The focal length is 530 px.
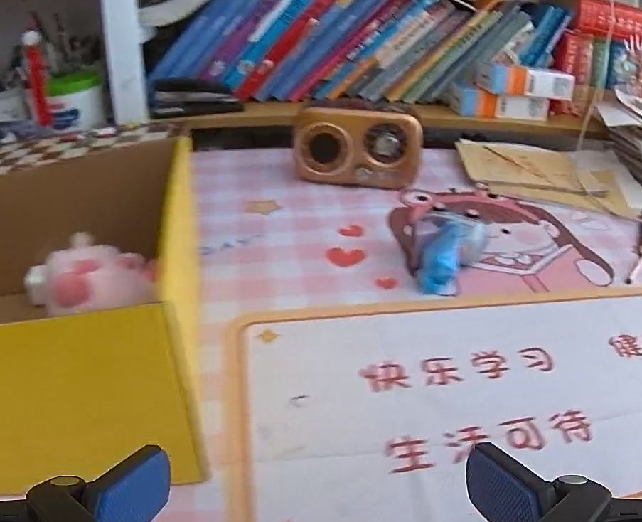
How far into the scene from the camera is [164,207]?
0.398 metres

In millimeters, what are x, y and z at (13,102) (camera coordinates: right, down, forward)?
(-518, -284, 771)

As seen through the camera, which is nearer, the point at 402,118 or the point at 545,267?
the point at 545,267

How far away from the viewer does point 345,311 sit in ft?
1.304

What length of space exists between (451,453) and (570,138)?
64.1 cm

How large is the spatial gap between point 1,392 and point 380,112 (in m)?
0.462

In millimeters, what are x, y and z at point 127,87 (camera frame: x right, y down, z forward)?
(-255, -236, 651)

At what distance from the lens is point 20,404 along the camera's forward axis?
208 mm

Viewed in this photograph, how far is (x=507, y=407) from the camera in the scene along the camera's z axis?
31.2 cm

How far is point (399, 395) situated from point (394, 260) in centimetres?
16.3

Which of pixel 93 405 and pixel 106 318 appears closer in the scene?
pixel 106 318

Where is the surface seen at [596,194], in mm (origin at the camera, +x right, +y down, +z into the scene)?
(345, -91, 602)

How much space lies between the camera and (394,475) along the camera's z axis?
0.885 ft

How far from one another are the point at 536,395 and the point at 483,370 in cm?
4.1

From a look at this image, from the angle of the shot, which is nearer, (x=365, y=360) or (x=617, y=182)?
(x=365, y=360)

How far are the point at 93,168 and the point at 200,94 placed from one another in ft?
1.262

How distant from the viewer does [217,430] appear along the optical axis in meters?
0.295

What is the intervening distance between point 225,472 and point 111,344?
110 millimetres

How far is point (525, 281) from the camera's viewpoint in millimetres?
439

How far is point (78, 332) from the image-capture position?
0.196 metres

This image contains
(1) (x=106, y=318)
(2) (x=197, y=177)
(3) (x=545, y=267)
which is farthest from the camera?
(2) (x=197, y=177)

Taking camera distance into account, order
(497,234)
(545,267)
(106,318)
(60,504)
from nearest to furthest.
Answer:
(60,504)
(106,318)
(545,267)
(497,234)

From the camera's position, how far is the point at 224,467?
0.273 m
